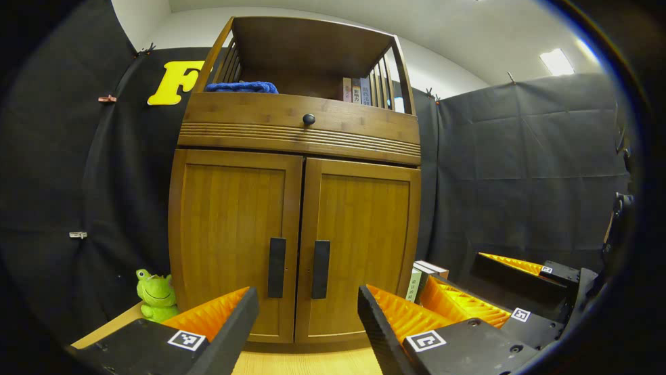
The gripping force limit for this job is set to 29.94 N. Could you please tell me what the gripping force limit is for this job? The gripping force limit for this job is 29.94 N.
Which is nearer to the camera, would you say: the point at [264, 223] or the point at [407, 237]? The point at [264, 223].
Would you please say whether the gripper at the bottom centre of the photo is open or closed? The gripper is open, with a clear gap between its two fingers.
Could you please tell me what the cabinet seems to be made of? The cabinet seems to be made of wood.
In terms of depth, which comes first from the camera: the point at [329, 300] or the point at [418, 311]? The point at [418, 311].
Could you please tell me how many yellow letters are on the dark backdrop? There is one yellow letter on the dark backdrop.
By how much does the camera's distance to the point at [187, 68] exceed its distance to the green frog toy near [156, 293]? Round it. 0.36 meters.
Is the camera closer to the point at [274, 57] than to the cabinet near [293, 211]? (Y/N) N.
